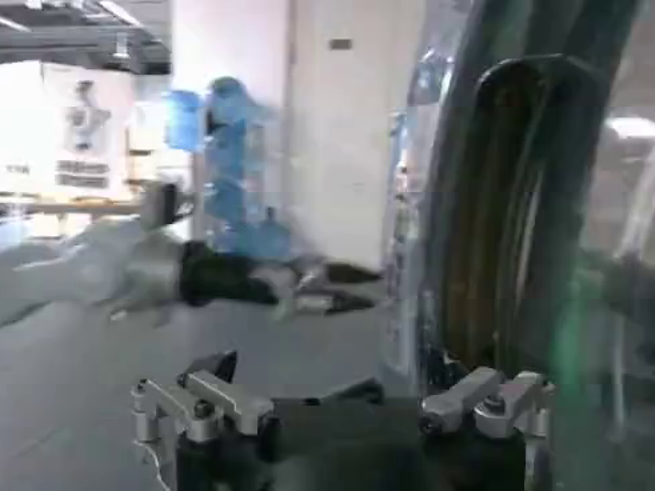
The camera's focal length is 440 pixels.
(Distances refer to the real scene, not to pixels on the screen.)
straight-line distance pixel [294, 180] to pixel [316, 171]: 0.2 meters
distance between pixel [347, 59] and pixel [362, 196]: 1.0 meters
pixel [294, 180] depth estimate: 3.3 meters
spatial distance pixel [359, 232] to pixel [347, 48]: 1.3 meters
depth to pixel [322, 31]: 3.1 meters
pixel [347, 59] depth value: 3.1 meters
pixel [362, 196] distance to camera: 3.2 meters
